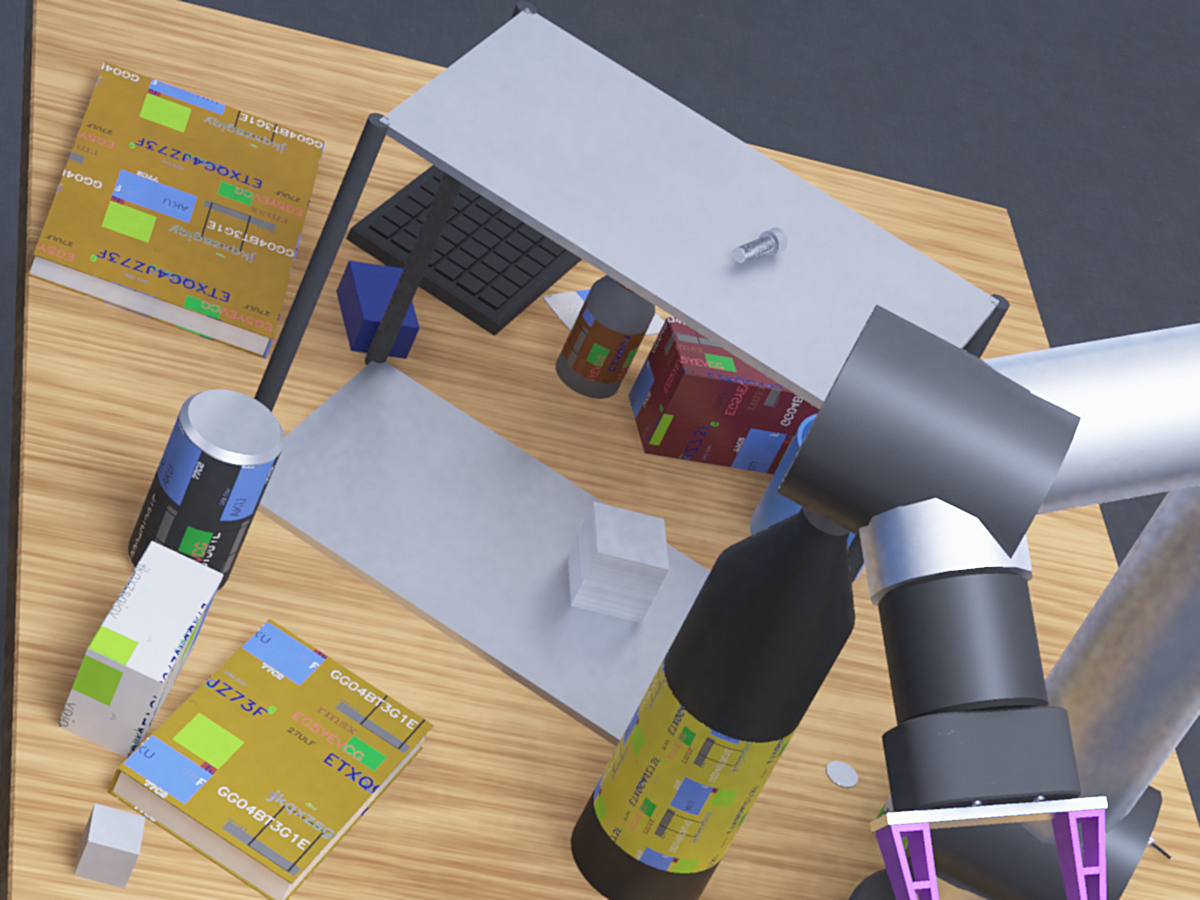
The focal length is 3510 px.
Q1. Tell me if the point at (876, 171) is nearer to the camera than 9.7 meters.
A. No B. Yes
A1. B

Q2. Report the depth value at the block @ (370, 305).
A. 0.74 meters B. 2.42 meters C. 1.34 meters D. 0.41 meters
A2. B

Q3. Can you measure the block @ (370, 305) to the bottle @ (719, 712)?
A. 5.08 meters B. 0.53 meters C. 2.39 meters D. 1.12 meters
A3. B

